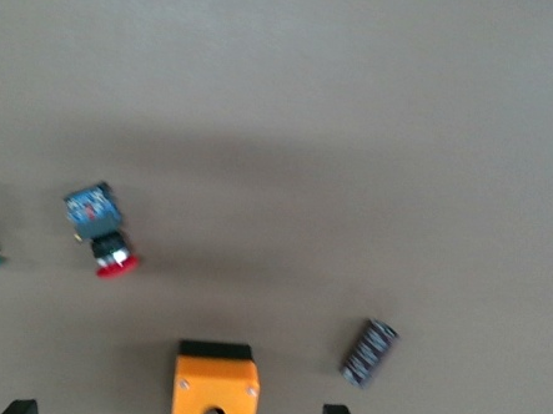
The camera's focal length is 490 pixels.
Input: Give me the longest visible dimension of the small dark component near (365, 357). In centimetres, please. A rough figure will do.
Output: 7 cm
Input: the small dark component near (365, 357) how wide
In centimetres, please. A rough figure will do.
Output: 3 cm
